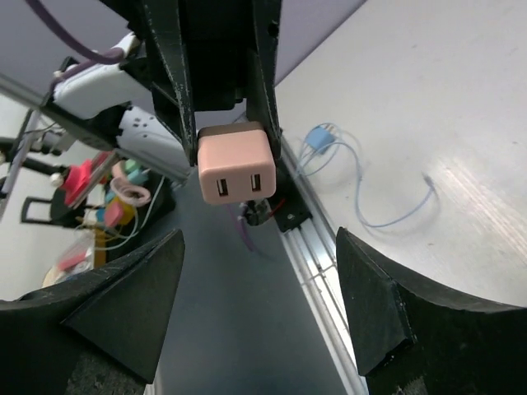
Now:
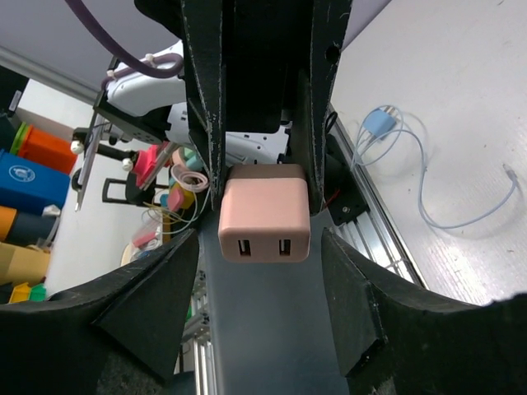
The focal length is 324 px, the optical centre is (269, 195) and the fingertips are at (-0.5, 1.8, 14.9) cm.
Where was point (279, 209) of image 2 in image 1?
[247, 152]
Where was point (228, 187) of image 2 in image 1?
[201, 142]
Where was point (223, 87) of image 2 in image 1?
[186, 62]
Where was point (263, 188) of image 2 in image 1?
[231, 140]
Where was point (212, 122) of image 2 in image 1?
[180, 90]
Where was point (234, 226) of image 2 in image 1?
[212, 168]
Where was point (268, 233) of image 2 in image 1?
[241, 169]
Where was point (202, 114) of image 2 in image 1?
[169, 88]
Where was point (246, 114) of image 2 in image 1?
[206, 92]
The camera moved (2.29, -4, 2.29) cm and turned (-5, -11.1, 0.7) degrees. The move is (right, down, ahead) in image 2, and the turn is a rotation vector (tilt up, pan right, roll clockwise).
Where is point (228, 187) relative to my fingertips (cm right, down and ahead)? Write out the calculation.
Same point in image 1: (201, 142)
Lens distortion: small
Corrected for the turn = (201, 142) rotated by (5, 11.1, -0.7) degrees = (263, 114)
Shift in y = 114 - 187 = -73 px
Pixels from centre = 114 - 195 = -81 px
Depth = (focal length * move down - pixels from centre * move ahead) / shift = (324 * (-4) - (-81) * 2.29) / (-73) = (-1296 - (-185.49)) / (-73) = -1110.51 / (-73) = 15.2 cm
Right of the camera = (x - centre x) * depth / focal length = (228 - 269) * 15.2 / 324 = -1.9 cm
Down from the camera = (y - centre y) * depth / focal length = (187 - 195) * 15.2 / 324 = -0.4 cm
Offset = (right, down, depth) - fingertips = (-1.9, -0.4, 15.2) - (-0.5, 1.8, 14.9) = (-1.4, -2.2, 0.3) cm
Between the fingers? no
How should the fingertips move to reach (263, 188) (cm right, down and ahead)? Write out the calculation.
Same point in image 1: (231, 140)
Lens distortion: small
Corrected for the turn = (231, 140) rotated by (5, 11.1, -0.7) degrees = (293, 111)
Shift in y = 111 - 188 = -77 px
Pixels from centre = 111 - 195 = -84 px
Depth = (focal length * move down - pixels from centre * move ahead) / shift = (324 * (-4) - (-84) * 2.29) / (-77) = (-1296 - (-192.36)) / (-77) = -1103.64 / (-77) = 14.3 cm
Right of the camera = (x - centre x) * depth / focal length = (263 - 269) * 14.3 / 324 = -0.3 cm
Down from the camera = (y - centre y) * depth / focal length = (188 - 195) * 14.3 / 324 = -0.3 cm
Offset = (right, down, depth) - fingertips = (-0.3, -0.3, 14.3) - (-0.5, 1.8, 14.9) = (0.2, -2.1, -0.6) cm
Between the fingers? maybe
